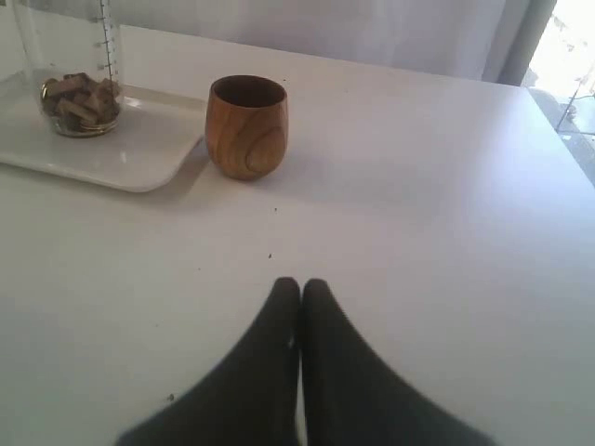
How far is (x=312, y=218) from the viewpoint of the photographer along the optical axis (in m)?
0.385

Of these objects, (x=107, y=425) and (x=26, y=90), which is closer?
(x=107, y=425)

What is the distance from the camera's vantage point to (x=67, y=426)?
0.755ft

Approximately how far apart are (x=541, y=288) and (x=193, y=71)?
0.485 m

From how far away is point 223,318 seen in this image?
0.959ft

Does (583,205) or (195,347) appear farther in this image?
(583,205)

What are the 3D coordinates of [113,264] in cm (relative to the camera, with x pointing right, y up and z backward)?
(-12.7, -4.3, -32.0)

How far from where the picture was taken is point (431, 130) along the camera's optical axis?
0.546m

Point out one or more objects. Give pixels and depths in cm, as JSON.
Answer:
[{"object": "wooden cup", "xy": [246, 125], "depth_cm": 37.5}]

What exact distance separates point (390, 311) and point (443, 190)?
0.578 ft

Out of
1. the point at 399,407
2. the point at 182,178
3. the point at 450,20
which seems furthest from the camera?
the point at 450,20

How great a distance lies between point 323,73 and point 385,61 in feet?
0.437

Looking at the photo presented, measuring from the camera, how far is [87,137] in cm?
44.7

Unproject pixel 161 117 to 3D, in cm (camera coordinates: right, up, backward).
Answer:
(-14.6, 9.2, -49.8)

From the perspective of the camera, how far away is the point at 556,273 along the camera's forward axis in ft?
1.188

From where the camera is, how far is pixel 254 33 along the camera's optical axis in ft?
2.419

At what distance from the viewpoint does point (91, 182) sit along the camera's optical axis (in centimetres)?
38.9

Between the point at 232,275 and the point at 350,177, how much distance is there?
6.76 inches
